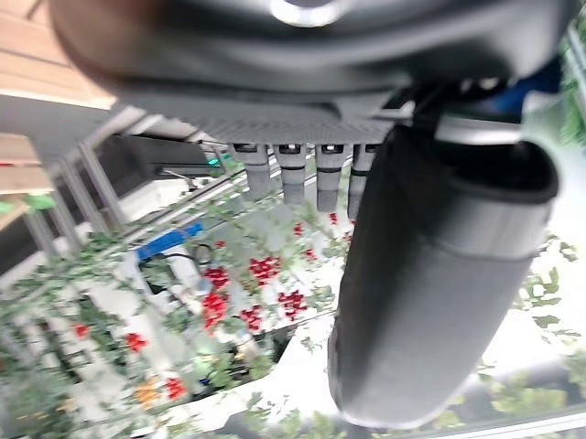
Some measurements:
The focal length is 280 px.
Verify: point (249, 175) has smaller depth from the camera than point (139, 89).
No
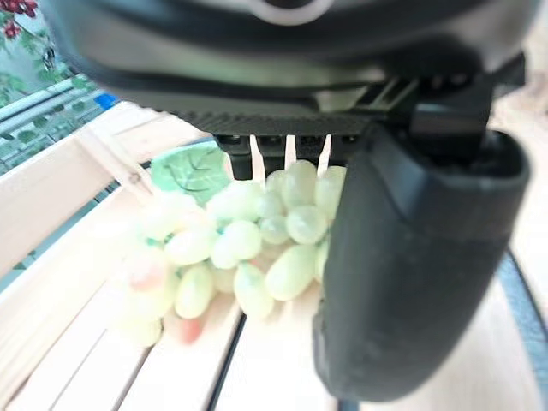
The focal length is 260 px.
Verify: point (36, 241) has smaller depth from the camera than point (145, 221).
No
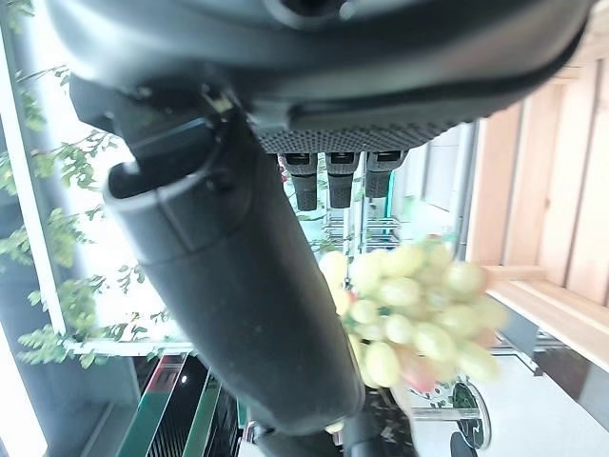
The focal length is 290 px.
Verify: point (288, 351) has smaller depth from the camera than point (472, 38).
No
